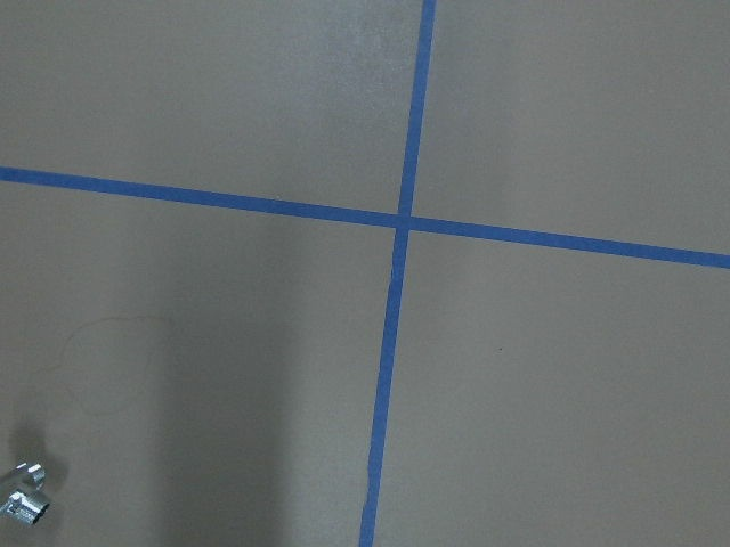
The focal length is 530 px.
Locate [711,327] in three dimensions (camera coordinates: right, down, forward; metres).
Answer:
(0.260, 0.042, 0.394)

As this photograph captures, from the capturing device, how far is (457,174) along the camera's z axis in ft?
1.287

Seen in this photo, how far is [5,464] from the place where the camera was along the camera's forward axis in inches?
14.47

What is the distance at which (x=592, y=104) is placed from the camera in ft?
1.310

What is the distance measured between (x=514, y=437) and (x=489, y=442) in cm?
1.9

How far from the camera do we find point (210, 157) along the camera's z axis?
386mm

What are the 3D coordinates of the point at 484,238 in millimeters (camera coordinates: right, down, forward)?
(88, -24, 390)

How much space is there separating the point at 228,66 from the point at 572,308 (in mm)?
312

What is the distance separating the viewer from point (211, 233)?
38.3cm

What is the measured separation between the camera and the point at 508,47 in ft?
1.309

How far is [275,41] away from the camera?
1.288 feet

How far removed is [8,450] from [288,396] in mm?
199

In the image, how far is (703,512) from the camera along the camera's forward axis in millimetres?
386

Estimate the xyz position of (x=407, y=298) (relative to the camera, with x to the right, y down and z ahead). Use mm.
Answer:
(31, 19, 386)

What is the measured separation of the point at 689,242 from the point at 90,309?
0.445 m

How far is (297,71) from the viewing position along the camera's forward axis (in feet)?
1.286

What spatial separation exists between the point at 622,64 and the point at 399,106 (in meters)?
0.175

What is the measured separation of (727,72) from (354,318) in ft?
1.132
